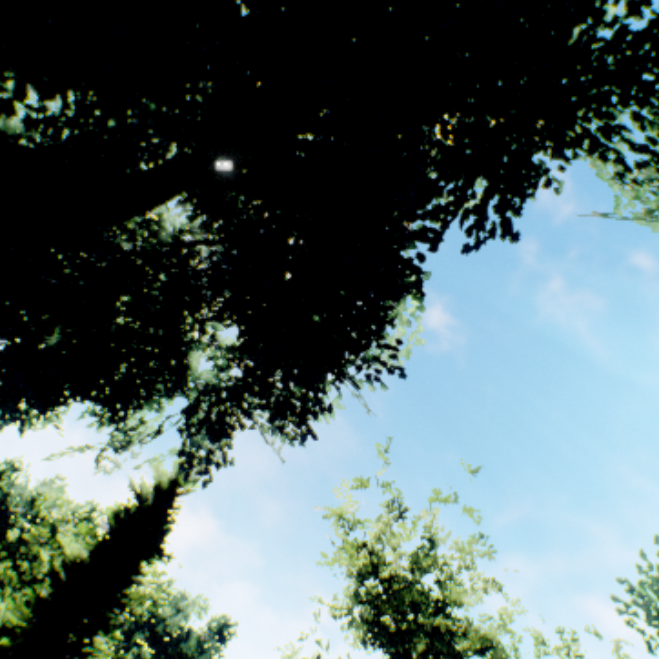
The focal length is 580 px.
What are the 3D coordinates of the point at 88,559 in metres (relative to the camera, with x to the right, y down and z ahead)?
(-15.60, 14.90, 38.88)

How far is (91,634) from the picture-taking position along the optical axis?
3691 cm

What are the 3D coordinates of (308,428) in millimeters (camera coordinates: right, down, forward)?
(-581, 2837, 16913)

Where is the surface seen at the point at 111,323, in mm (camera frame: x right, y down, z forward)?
(-7799, -261, 21287)

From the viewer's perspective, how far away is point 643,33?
8.16 metres

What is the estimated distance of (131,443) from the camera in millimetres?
23603

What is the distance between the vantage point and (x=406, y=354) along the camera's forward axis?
2036 centimetres

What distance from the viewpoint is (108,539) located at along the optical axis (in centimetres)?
3854

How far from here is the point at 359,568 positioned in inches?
1319

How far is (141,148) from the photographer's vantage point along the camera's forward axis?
19.9 meters

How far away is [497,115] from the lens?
1034cm

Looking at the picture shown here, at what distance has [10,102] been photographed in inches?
454
